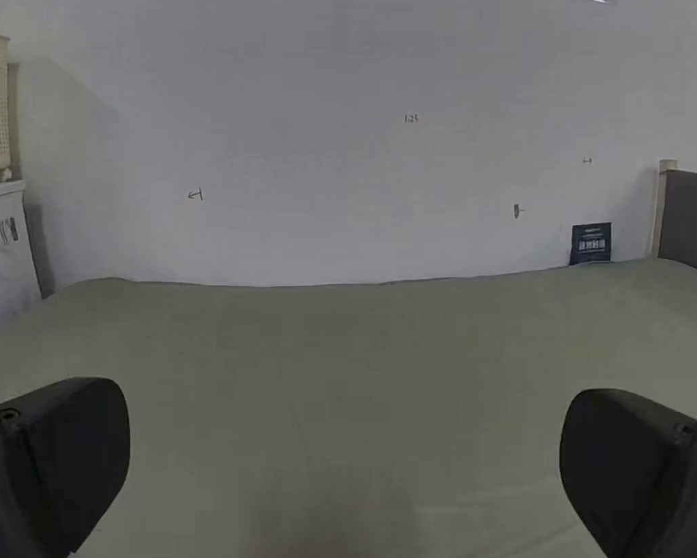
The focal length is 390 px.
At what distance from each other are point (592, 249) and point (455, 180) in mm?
576

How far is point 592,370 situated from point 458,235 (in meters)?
0.62

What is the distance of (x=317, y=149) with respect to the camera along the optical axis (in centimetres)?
102.7

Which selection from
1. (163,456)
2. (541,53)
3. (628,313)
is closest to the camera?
(163,456)

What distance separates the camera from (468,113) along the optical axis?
1.01 m

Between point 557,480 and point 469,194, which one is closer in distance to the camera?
point 557,480

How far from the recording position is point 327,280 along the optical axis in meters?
1.16

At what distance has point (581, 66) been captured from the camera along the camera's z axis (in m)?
0.96

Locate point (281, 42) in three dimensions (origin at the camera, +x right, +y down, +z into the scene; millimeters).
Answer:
(-190, -644, 913)

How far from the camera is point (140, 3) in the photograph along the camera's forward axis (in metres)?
0.84

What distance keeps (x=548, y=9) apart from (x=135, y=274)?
158.1 centimetres

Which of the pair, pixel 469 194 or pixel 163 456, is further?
pixel 469 194

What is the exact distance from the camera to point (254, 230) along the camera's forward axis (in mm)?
1102

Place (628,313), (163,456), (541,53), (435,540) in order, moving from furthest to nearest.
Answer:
1. (541,53)
2. (628,313)
3. (163,456)
4. (435,540)

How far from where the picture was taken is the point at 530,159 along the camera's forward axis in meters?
1.06

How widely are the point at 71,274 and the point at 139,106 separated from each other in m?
0.64

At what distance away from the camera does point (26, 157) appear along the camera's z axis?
0.98 m

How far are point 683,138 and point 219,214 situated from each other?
67.17 inches

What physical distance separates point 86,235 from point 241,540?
113.0 centimetres

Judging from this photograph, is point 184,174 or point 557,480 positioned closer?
point 557,480

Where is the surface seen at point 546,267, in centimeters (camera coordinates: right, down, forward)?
(66.0, -1.8, 118.6)

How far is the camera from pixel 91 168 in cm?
101.6

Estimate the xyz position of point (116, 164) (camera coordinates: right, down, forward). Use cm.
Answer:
(-72.0, -32.6, 101.6)
